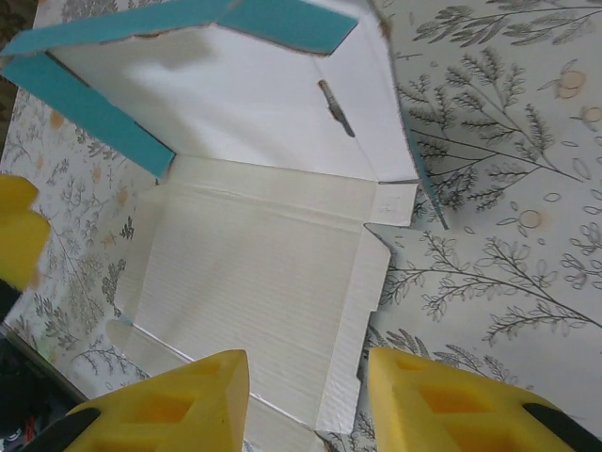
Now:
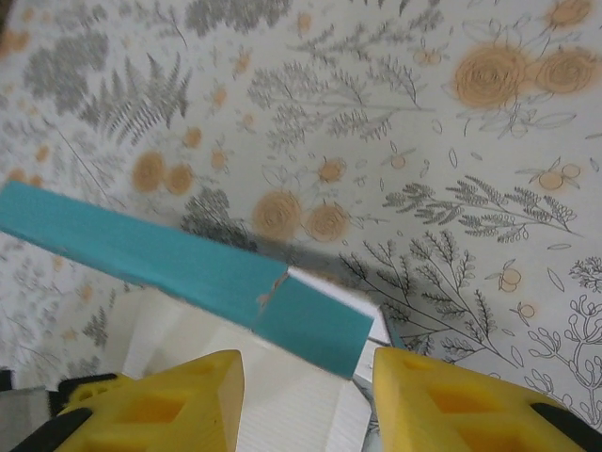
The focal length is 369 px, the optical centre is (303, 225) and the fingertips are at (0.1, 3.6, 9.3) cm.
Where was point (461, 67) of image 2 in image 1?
out of view
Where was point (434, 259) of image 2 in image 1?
[474, 83]
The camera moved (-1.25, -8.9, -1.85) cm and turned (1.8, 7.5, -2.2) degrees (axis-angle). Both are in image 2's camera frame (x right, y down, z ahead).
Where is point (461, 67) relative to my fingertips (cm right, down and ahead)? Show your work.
Match in image 1: out of view, so can't triangulate
Depth ≈ 24.3 cm
Right of the camera ≈ 10.5 cm
Down from the camera ≈ -10.6 cm
From the fingertips = (right, down, depth) - fingertips = (10.5, -10.6, 24.3) - (0.1, 3.6, 9.3) = (10.4, -14.2, 15.0) cm
Between the fingers? no
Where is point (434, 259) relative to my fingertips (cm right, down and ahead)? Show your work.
Match in image 1: (474, 83)
Lens distortion: small
Without the rotation = (474, 83) rotated by (-1.8, -7.5, 2.2) degrees = (422, 108)
Parallax in y = 108 - 259 = -151 px
Pixels from centre = 108 - 225 = -117 px
Depth = (focal length · move down - pixels from centre · move ahead) / parallax = (369 · (-8.9) - (-117) · (-1.85)) / (-151) = (-3284.1 - 216.45) / (-151) = -3500.55 / (-151) = 23.2 cm
Right of the camera = (x - centre x) · depth / focal length = (434 - 303) · 23.2 / 369 = 8.2 cm
Down from the camera = (y - centre y) · depth / focal length = (259 - 225) · 23.2 / 369 = 2.1 cm
From the fingertips = (right, down, depth) - fingertips = (8.2, 2.1, 23.2) - (0.1, 3.6, 9.3) = (8.1, -1.5, 13.9) cm
Between the fingers? no
